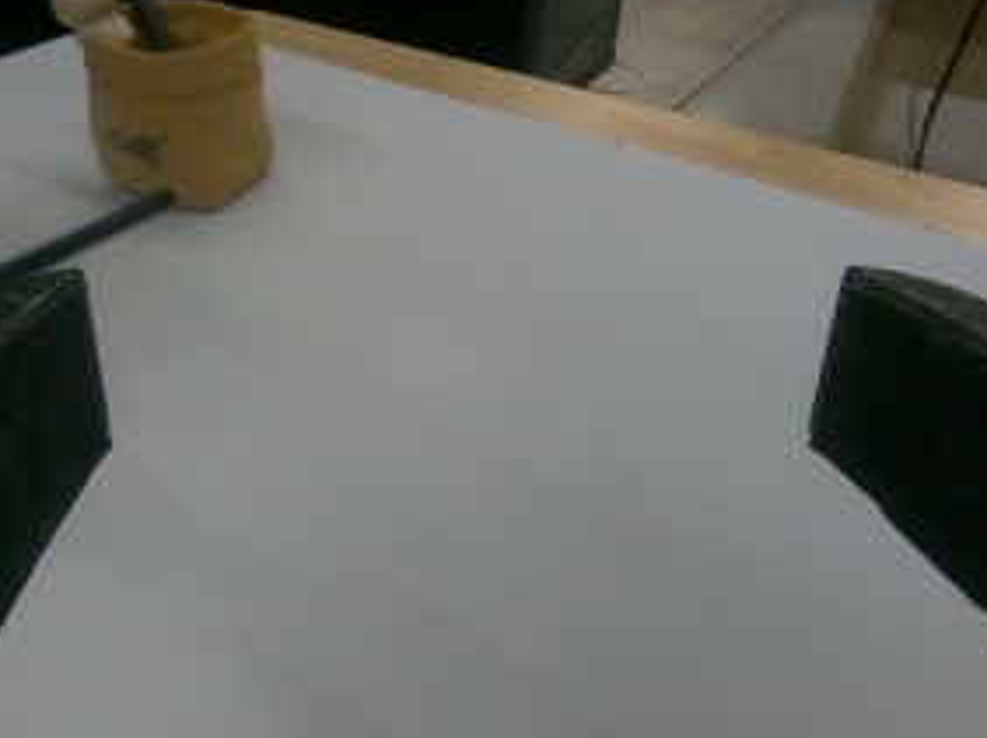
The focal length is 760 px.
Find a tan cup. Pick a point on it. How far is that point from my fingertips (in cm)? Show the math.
Where the fingertips would meet: at (465, 362), depth ≈ 11.2 cm
Tan cup: at (176, 113), depth ≈ 32.7 cm
Ahead = object depth - fingertip depth = 32.7 - 11.2 = 21.5 cm
Right of the fingertips ≈ -10.7 cm
Down from the fingertips ≈ -9.4 cm
Total distance = √(ahead² + right² + down²) = √(21.5² + (-10.7)² + (-9.4)²) = 25.8 cm
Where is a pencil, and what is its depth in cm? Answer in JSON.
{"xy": [145, 12], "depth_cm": 34.6}
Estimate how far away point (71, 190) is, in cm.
37.7
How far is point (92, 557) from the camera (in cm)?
21.5
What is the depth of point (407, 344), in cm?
28.4
